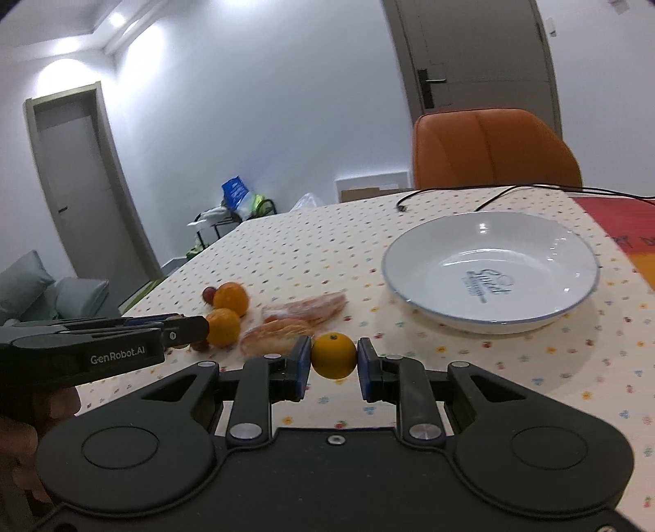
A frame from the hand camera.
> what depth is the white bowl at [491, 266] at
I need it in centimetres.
28.9 cm
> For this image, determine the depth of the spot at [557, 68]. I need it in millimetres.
1018 mm
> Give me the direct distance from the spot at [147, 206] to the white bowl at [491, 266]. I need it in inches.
115.0 in
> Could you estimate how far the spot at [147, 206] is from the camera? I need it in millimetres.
2410 mm
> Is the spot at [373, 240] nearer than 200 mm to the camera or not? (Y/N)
N
